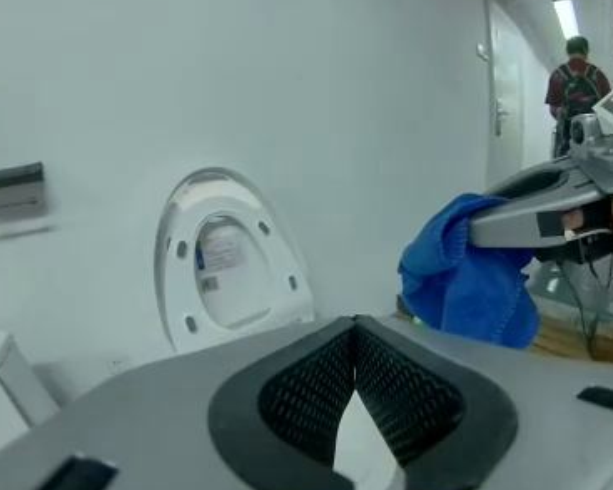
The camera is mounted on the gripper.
> Guess how far the surface at <430, 168> is from the lens. Measure in centimetres. Digits only.
128.9
> How far is the surface at <196, 163> from where the picture was taken (centimetres)? Digits only.
72.4
> Of the surface at <333, 196> and the surface at <239, 144>, which lies nearer to the camera?
surface at <239, 144>
